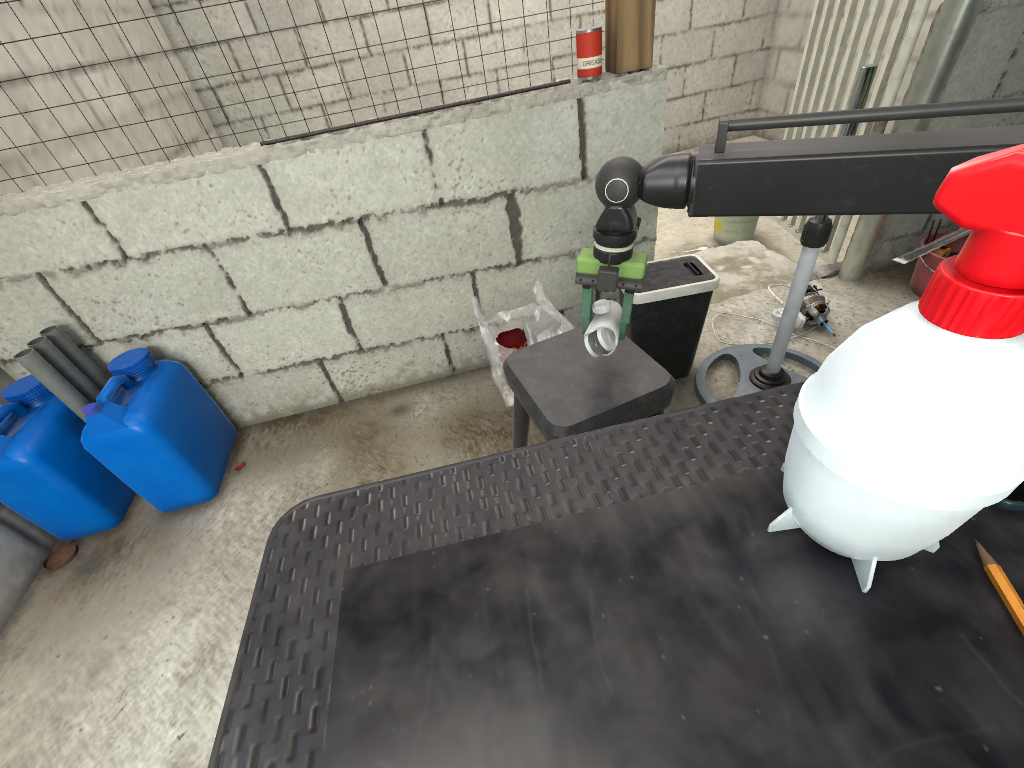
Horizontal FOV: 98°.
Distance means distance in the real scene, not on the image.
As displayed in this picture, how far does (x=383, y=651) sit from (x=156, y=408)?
125.3 centimetres

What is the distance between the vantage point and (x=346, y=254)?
4.232ft

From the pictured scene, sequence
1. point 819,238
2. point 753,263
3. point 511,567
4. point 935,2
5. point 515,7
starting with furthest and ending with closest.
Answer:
point 515,7, point 935,2, point 753,263, point 819,238, point 511,567

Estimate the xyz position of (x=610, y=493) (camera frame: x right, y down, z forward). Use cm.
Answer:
(8.2, 9.1, 37.1)

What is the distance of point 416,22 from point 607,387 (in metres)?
3.257

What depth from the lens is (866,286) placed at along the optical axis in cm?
169.4

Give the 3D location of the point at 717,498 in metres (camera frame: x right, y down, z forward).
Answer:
(0.163, 0.091, 0.354)

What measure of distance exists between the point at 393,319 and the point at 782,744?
1.385 metres

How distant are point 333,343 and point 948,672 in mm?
1499

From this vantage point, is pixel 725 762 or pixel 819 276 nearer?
pixel 725 762

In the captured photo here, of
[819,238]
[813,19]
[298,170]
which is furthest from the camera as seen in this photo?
[813,19]

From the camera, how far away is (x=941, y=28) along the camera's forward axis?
124.7 cm

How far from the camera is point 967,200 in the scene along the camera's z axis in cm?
18.4

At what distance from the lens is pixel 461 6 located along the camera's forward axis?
291.9cm

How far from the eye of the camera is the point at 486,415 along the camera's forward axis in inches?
57.53

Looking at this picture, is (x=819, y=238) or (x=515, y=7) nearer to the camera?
(x=819, y=238)

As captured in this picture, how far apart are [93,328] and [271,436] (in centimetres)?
56.3

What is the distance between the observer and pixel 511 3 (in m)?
2.966

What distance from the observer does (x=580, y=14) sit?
308.0cm

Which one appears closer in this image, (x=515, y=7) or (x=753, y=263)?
(x=753, y=263)

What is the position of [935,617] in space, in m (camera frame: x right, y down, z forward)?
(0.260, 0.143, 0.274)

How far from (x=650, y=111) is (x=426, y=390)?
3.607ft

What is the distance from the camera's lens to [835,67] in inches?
63.68
